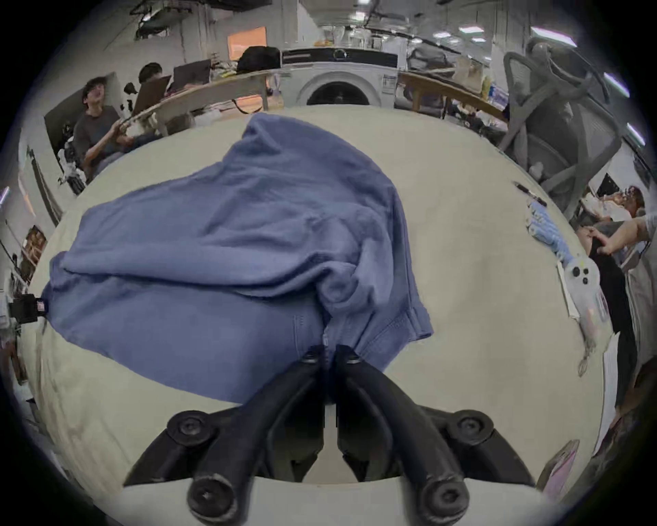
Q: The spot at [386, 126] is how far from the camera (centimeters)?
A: 37.7 cm
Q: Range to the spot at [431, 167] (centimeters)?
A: 24.6 cm
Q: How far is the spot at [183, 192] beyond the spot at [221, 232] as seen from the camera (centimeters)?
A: 3.2 cm
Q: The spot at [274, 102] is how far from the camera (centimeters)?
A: 84.3 cm
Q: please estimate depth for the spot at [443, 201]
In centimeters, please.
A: 19.4 cm
